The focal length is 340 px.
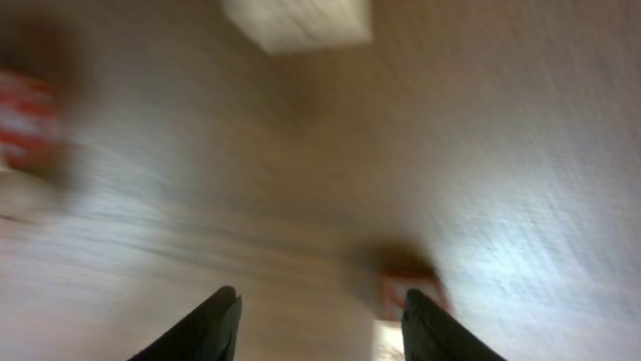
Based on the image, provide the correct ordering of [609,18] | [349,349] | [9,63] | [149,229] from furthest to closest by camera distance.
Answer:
[349,349], [149,229], [9,63], [609,18]

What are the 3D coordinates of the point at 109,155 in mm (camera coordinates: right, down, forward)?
(-92, -11, 146)

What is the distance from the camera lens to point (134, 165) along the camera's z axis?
0.147 meters

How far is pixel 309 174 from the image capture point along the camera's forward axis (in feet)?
0.458

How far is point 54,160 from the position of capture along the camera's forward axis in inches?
5.94

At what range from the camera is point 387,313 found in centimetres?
16.4

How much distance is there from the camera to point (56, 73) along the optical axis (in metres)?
0.131

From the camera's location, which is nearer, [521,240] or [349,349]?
[521,240]

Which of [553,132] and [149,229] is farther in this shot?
[149,229]

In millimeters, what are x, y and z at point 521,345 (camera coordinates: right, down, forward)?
(104, 85, 172)

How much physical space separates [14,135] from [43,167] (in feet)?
0.056

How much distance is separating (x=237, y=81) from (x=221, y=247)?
3.22 inches

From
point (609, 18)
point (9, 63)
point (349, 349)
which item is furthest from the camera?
point (349, 349)

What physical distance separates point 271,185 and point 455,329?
0.094 m

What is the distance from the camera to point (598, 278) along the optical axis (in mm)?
147

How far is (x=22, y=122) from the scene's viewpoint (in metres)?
0.143

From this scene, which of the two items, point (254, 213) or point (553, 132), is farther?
point (254, 213)

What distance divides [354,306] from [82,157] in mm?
147

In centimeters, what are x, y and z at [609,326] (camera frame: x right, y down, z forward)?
(13.7, 6.9, 15.9)

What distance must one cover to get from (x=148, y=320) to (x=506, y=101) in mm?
216

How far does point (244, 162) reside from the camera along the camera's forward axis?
14.0 cm

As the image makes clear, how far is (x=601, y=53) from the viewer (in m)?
0.107

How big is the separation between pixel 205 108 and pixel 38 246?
0.134 meters
